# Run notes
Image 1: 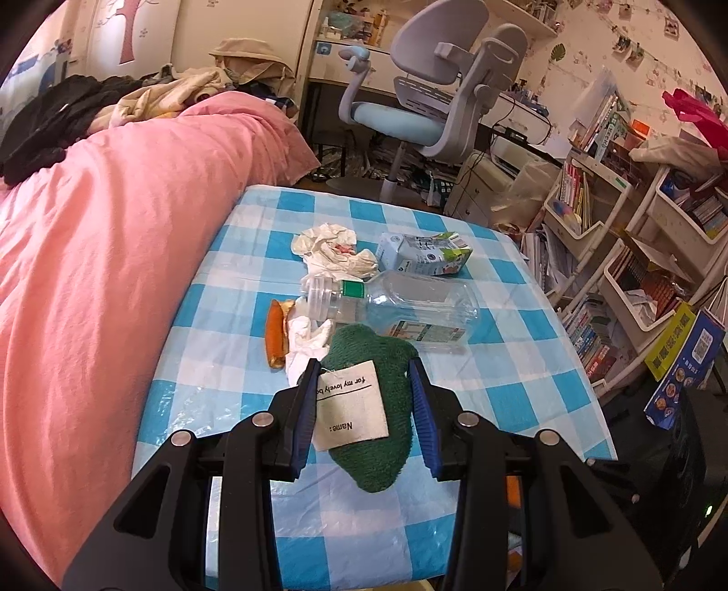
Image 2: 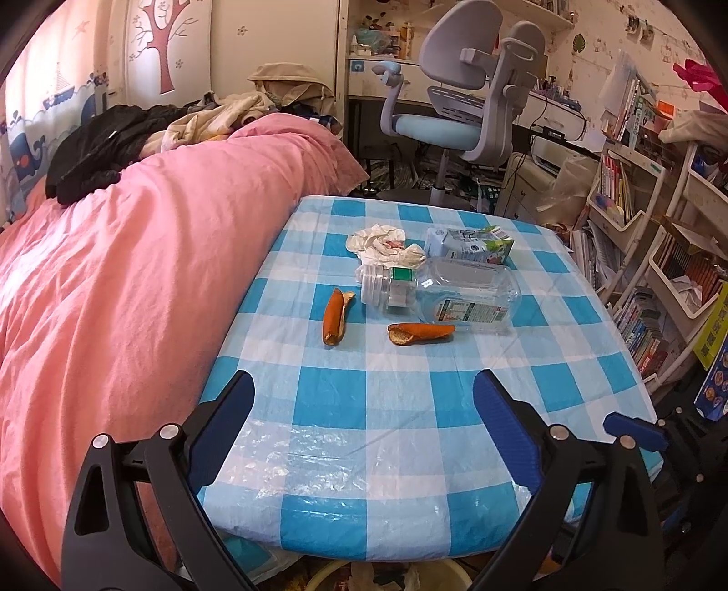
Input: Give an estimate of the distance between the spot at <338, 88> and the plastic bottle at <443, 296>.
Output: 114.2 centimetres.
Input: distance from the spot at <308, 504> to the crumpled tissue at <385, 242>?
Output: 28.8 centimetres.
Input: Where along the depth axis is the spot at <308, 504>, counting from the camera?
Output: 14.7 centimetres.
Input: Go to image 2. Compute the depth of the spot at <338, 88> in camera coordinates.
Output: 95.5 centimetres.
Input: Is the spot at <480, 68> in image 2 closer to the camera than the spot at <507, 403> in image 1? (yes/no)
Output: No.
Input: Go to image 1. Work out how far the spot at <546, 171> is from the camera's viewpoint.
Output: 83.5 centimetres.
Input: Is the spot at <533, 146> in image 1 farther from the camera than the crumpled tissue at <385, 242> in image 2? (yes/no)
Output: Yes.
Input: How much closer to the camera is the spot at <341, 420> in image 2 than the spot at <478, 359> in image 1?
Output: 7.9 centimetres.
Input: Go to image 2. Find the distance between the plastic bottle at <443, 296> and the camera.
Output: 25.1 centimetres.
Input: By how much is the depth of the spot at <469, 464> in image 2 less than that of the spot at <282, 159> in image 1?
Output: 42.9 centimetres.
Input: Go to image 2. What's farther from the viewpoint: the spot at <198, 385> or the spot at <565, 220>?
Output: The spot at <565, 220>.
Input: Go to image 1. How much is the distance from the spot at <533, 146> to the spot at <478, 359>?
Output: 141.2 centimetres.
